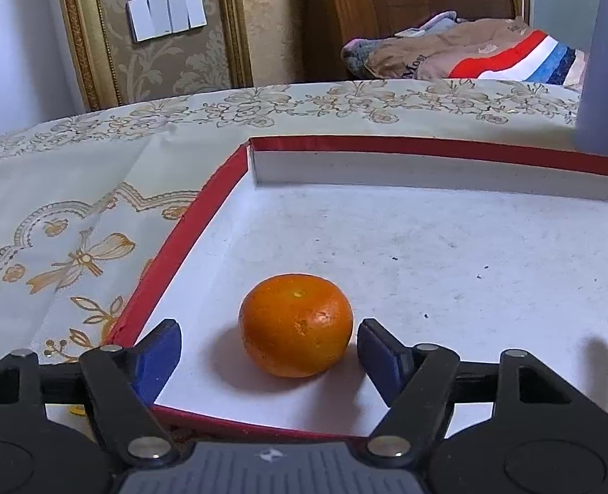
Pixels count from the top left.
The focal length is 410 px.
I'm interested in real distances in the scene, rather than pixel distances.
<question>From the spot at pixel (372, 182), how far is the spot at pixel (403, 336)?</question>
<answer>125 millimeters</answer>
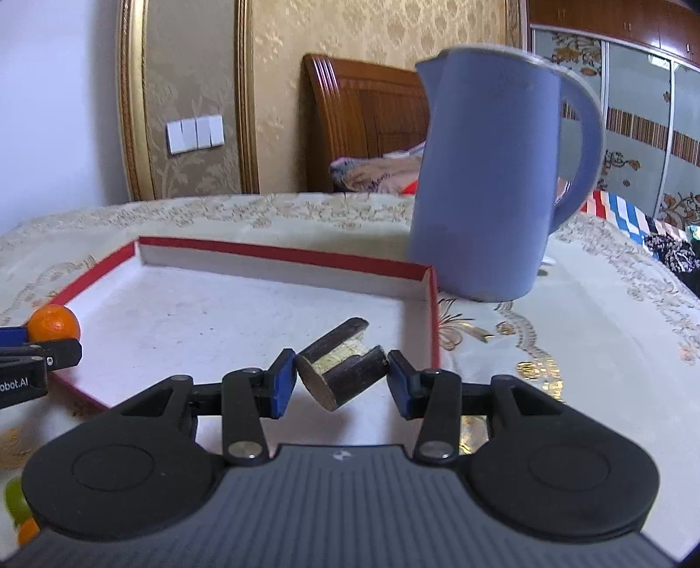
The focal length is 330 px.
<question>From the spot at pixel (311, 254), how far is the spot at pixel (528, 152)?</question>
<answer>213 millimeters</answer>
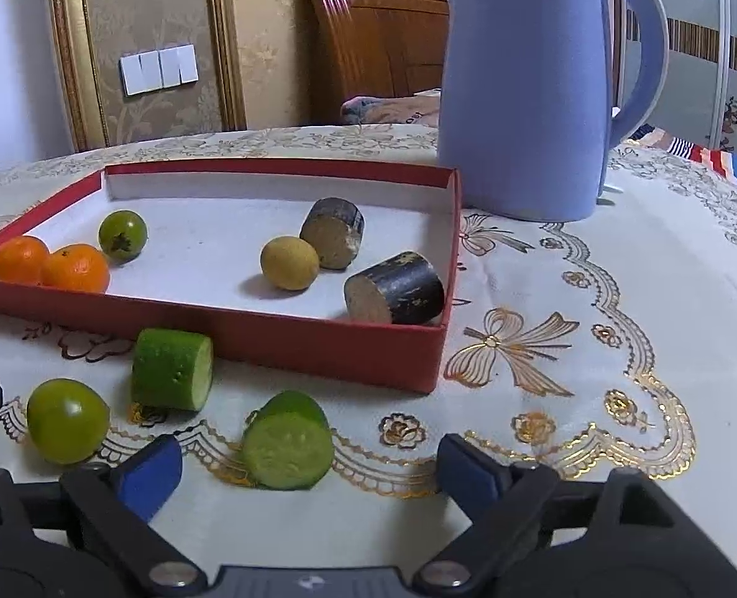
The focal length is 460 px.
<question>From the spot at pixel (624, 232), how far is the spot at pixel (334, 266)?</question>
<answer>241 millimeters</answer>
